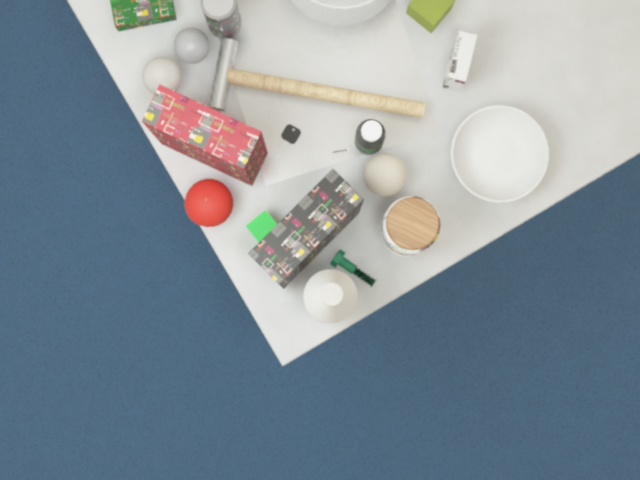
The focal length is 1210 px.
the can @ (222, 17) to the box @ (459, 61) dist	0.36 m
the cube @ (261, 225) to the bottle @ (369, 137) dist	0.22 m
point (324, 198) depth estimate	1.68 m
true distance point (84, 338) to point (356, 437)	0.62 m
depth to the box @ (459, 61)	1.82 m
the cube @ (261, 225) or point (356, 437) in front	the cube @ (261, 225)
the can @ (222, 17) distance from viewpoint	1.79 m
